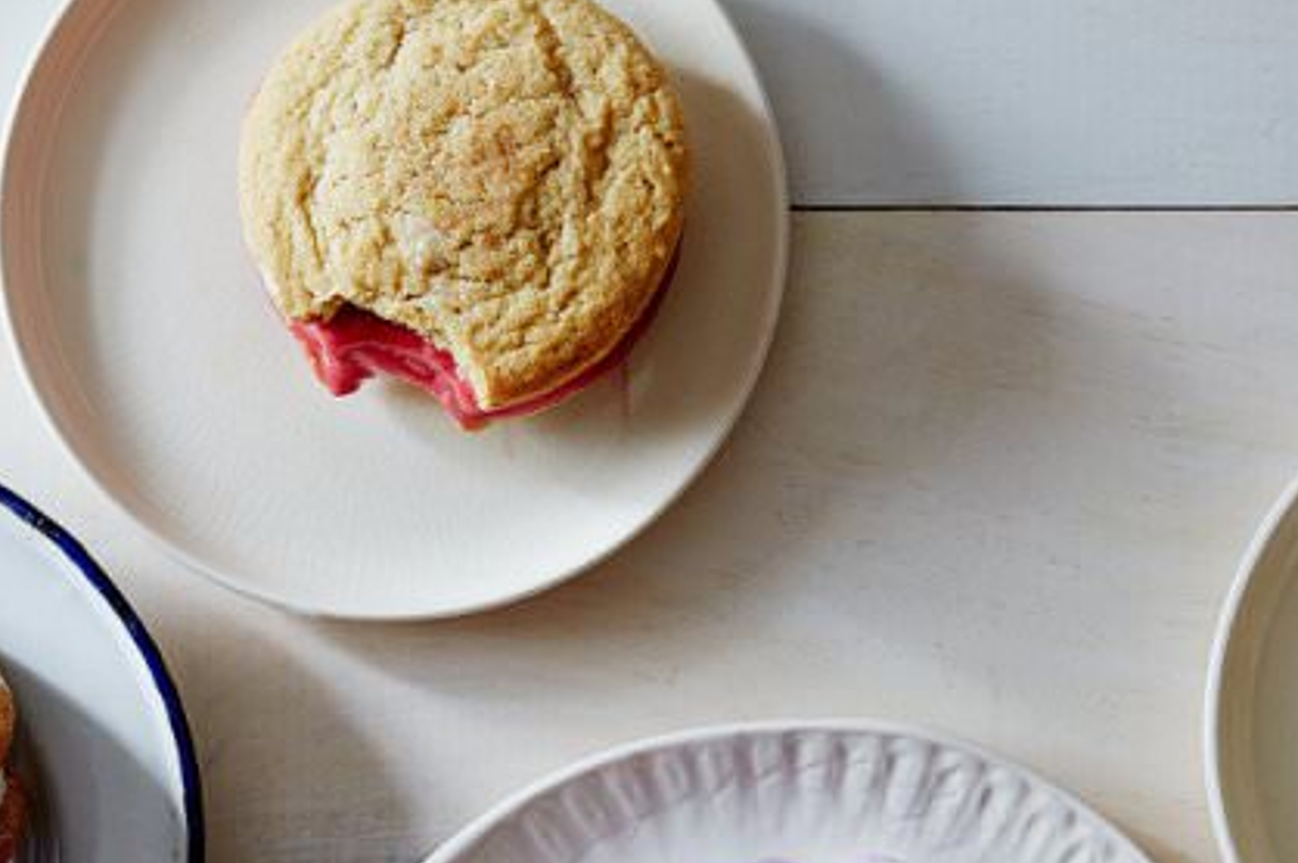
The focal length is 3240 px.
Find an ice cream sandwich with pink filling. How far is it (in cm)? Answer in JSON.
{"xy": [464, 187], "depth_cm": 55.7}
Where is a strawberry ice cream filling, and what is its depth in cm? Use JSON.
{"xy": [433, 364], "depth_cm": 56.9}
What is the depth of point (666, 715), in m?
0.59
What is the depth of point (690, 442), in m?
0.58
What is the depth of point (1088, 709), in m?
0.59
